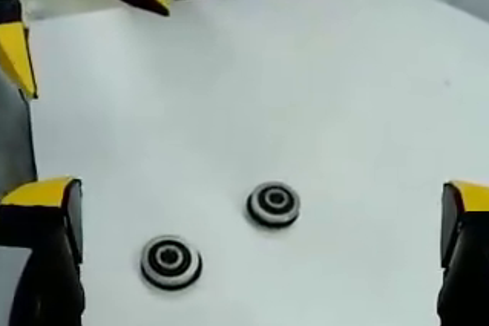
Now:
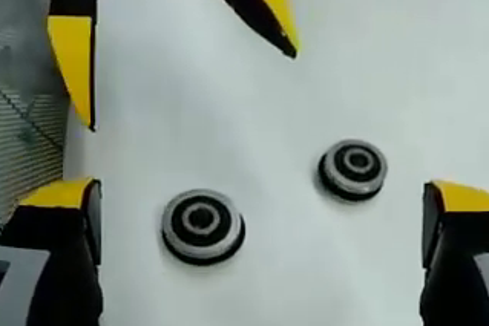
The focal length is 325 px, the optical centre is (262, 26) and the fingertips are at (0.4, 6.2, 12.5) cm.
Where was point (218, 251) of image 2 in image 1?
[184, 279]
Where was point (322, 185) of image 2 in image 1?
[251, 218]
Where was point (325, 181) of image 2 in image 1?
[253, 215]
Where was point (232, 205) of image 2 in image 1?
[189, 244]
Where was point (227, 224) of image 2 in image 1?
[189, 259]
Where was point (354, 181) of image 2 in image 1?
[275, 214]
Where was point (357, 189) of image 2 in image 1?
[279, 219]
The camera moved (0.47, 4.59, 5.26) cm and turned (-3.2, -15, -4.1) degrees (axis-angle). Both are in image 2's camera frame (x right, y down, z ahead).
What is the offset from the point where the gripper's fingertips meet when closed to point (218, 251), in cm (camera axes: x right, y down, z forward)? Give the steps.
Match in image 1: (184, 279)
Lens distortion: too large to triangulate
Depth: about 12.9 cm
Right of the camera: about -2.2 cm
Down from the camera: about 10.9 cm
Offset = (right, down, depth) - fingertips = (-2.2, 10.9, 12.9) - (0.4, 6.2, 12.5) = (-2.6, 4.7, 0.4) cm
Would closing now pinch that exact spot? no
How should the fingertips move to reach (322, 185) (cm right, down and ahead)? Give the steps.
Match in image 1: (251, 218)
Lens distortion: too large to triangulate
Depth: about 18.7 cm
Right of the camera: about 3.8 cm
Down from the camera: about 10.2 cm
Offset = (right, down, depth) - fingertips = (3.8, 10.2, 18.7) - (0.4, 6.2, 12.5) = (3.4, 4.0, 6.2) cm
Would closing now pinch that exact spot? no
